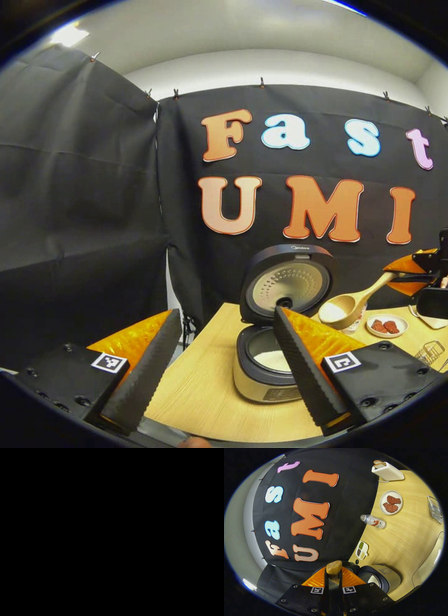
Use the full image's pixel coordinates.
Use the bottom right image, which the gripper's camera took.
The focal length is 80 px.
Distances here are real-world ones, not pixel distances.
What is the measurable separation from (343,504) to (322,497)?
0.610 feet

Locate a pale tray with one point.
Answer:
[429, 562]

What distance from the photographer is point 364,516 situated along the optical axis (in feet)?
1.38

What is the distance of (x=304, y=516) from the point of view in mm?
574

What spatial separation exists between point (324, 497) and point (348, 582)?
61.6 cm

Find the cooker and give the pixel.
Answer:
[383, 578]

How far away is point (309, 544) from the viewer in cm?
69.1

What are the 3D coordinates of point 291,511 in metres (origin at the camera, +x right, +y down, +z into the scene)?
(-0.371, -0.199, 0.533)

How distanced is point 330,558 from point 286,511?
0.74m

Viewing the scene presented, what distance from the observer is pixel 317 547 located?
2.372 ft

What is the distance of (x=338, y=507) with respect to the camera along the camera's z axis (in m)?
0.60

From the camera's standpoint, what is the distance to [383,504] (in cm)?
44.2

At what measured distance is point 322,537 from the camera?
0.69m

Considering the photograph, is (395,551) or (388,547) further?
(388,547)

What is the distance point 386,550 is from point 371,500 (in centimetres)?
51.9

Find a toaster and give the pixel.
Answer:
(387, 471)

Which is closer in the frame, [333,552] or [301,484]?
[301,484]

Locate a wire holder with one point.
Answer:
(435,509)

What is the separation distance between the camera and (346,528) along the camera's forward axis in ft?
2.27

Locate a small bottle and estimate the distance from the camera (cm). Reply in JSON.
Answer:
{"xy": [374, 521], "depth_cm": 40.4}

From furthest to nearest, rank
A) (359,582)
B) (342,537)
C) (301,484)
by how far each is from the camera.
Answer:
(342,537), (301,484), (359,582)

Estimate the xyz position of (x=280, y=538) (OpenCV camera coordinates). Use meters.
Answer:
(-0.559, 0.065, 0.600)
